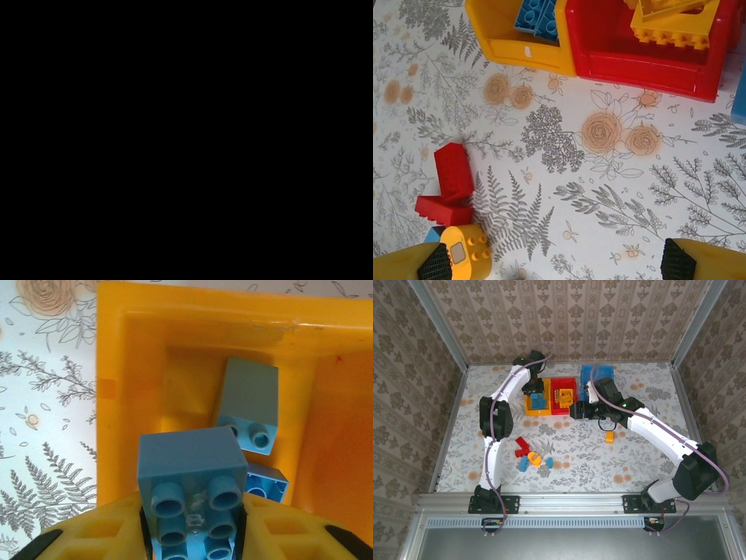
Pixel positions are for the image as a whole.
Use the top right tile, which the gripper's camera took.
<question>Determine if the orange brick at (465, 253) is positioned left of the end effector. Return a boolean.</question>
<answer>True</answer>
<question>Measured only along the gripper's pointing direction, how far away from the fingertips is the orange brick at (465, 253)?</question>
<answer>0.173 m.</answer>
